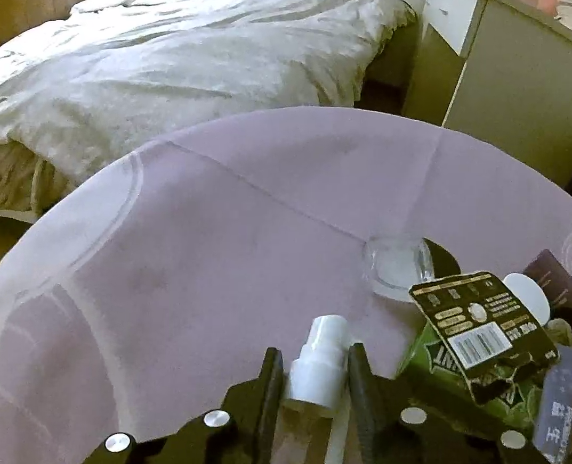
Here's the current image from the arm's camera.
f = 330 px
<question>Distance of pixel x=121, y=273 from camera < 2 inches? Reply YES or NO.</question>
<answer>NO</answer>
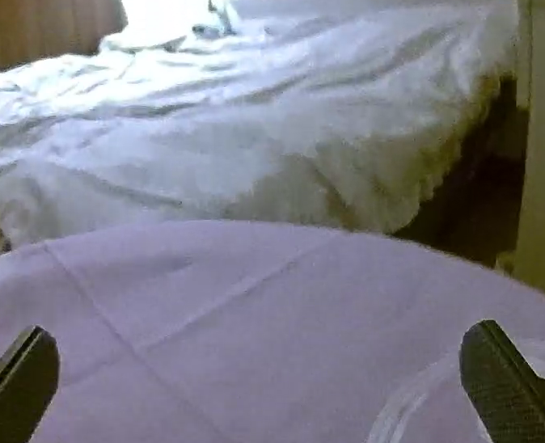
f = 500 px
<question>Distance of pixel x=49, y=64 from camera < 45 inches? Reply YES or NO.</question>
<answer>NO</answer>
